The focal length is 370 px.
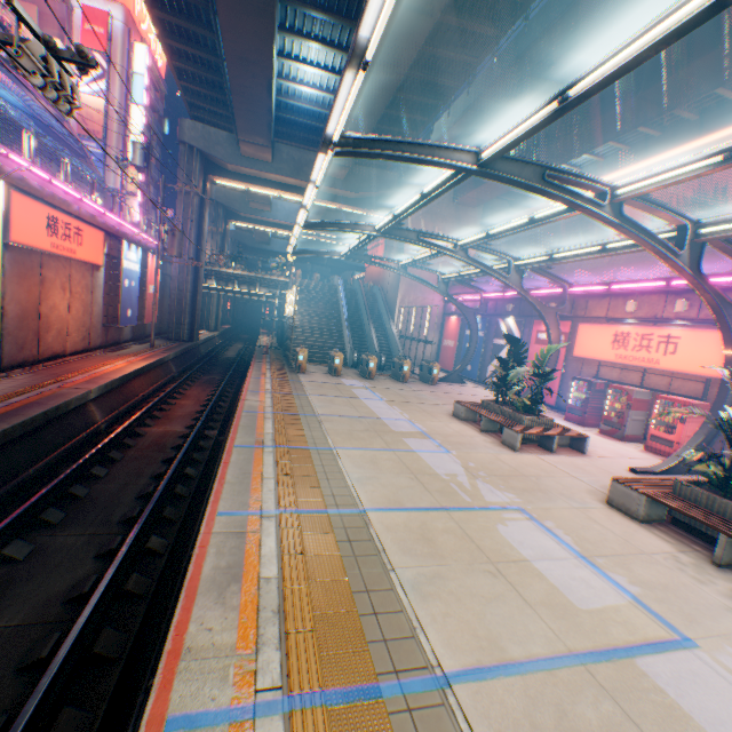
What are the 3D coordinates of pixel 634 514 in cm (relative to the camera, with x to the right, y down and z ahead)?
(537, 297, 733)

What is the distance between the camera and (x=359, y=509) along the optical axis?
6.35 meters

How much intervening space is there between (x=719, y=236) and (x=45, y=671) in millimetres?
14727

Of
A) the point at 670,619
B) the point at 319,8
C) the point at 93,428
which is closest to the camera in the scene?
the point at 670,619

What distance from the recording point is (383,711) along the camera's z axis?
10.1ft

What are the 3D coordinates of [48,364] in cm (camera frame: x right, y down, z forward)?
(-1196, -6, 1379)

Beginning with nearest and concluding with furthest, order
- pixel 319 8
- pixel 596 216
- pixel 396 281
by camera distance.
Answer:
pixel 596 216, pixel 319 8, pixel 396 281

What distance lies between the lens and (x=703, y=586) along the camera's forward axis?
17.8 ft

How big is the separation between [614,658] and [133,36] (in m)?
64.4

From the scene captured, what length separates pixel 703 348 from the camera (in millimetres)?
12320

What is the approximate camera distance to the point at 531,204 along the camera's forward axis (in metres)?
29.0

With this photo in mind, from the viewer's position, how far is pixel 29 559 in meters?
5.86

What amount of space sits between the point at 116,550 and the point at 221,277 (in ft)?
94.3

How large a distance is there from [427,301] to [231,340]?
25.1 m

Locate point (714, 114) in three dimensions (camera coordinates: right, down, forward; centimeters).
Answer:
(1633, -1177, 1716)

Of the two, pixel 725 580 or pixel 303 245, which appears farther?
pixel 303 245

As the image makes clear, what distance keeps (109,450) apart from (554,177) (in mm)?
13341

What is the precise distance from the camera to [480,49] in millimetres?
16078

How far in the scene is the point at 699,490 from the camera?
22.7 ft

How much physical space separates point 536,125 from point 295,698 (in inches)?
318

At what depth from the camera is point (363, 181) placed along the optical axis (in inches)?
1129

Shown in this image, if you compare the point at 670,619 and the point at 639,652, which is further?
the point at 670,619

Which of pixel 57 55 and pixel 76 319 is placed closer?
pixel 57 55
